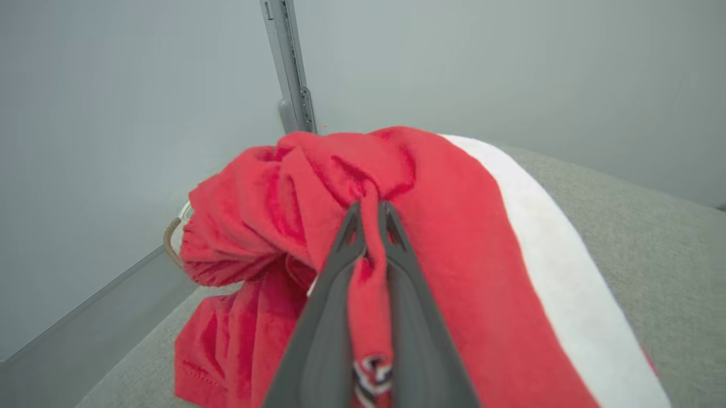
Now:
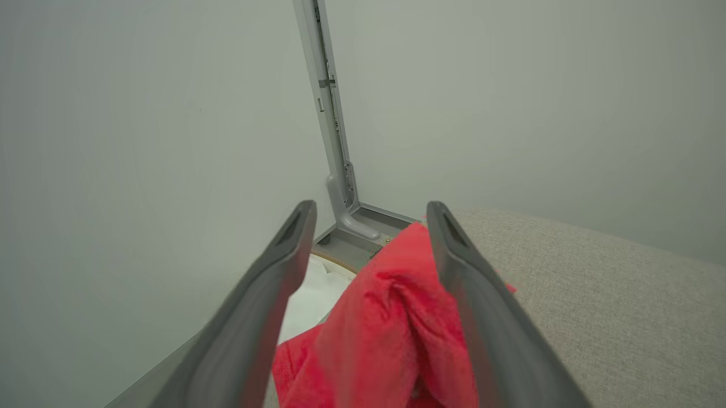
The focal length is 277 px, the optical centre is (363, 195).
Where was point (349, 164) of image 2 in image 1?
[306, 91]
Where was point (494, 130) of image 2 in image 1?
[462, 52]
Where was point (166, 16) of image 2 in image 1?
out of view
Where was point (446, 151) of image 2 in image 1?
[410, 76]
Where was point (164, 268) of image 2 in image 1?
[82, 194]
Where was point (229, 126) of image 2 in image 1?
[150, 24]
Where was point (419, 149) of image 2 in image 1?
[382, 74]
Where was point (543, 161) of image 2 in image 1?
[509, 90]
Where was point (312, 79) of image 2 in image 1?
out of view
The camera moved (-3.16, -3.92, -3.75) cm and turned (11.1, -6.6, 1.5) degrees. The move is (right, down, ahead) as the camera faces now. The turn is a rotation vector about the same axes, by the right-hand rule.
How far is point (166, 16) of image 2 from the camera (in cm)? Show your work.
In image 1: out of view, so can't triangulate
Depth by eye ≈ 42.3 cm
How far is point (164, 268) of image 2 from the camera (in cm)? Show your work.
In image 1: (82, 194)
Lens distortion: too large to triangulate
Depth by eye ≈ 50.6 cm
